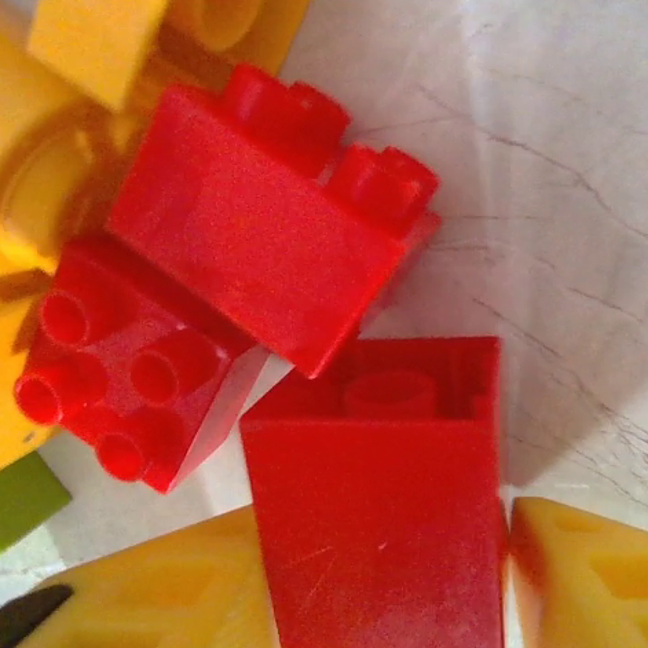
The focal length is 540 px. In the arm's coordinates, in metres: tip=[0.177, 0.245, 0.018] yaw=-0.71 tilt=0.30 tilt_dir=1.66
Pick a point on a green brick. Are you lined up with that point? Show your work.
Green brick: pixel (2, 509)
Going straight down, the gripper lands at: (402, 526)
Gap right in the image: about -0.083 m
Gap up in the image: about -0.007 m (measured parallel to the ground, though from here the point appears above the landing spot)
Image right, in the arm's axes = (cos(yaw), sin(yaw)) = (cos(-0.71), sin(-0.71)) = (0.758, -0.652)
Image up, in the arm's axes = (-sin(yaw), cos(yaw)) = (0.652, 0.758)
Move = gap right * image right + gap up * image up = -0.083 * (0.758, -0.652) + (-0.007) * (0.652, 0.758) = (-0.067, 0.049) m
Goal = tip + move = (0.177, 0.245) + (-0.067, 0.049) = (0.110, 0.294) m
Distance to move = sqrt((-0.067)^2 + 0.049^2) = 0.083 m
Lined up (within 0.02 m)? 0.083 >= 0.02, so no
